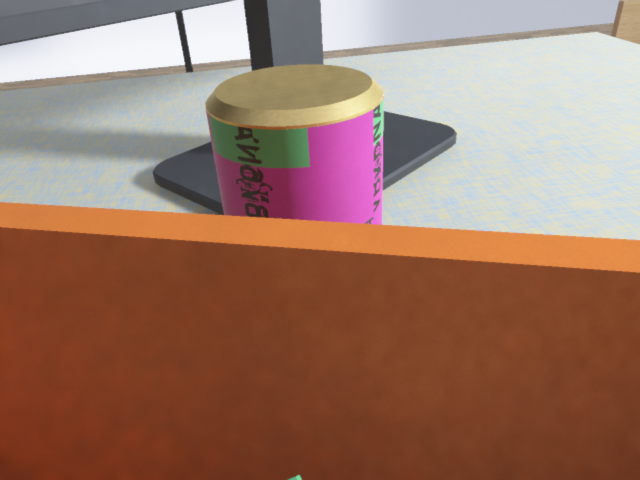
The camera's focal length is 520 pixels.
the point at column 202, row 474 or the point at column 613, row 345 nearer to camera point at column 613, row 345
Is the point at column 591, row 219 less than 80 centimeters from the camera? Yes
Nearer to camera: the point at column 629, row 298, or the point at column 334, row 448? point at column 629, row 298
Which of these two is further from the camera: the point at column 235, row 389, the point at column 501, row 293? point at column 235, row 389
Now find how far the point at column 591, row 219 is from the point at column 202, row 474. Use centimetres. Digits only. 28.6
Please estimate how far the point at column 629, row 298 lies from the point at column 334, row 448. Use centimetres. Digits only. 7.8
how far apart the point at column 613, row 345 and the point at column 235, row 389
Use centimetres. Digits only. 8.4
